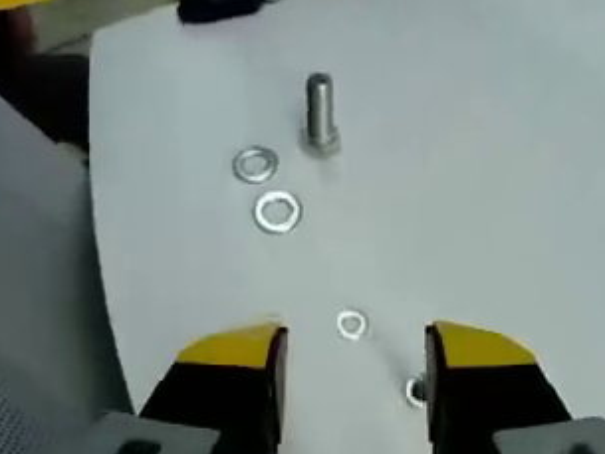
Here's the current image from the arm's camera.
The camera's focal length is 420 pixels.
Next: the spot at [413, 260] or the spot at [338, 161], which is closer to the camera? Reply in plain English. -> Of the spot at [413, 260] and the spot at [338, 161], nearest the camera position is the spot at [413, 260].
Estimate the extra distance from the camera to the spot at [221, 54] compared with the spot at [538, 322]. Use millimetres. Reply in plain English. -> The offset in depth of the spot at [221, 54] relative to the spot at [538, 322] is 183 mm.
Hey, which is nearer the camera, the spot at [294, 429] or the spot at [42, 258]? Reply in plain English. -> Looking at the spot at [294, 429] and the spot at [42, 258], what sits nearer the lens is the spot at [294, 429].
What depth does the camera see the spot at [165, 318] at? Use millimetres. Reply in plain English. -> The spot at [165, 318] lies at roughly 266 mm from the camera.
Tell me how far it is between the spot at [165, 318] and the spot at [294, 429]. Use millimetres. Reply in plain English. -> The real-world distance between the spot at [165, 318] and the spot at [294, 429] is approximately 109 mm.
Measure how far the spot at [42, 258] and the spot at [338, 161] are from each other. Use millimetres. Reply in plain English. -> The Euclidean distance from the spot at [42, 258] to the spot at [338, 161] measures 241 mm.
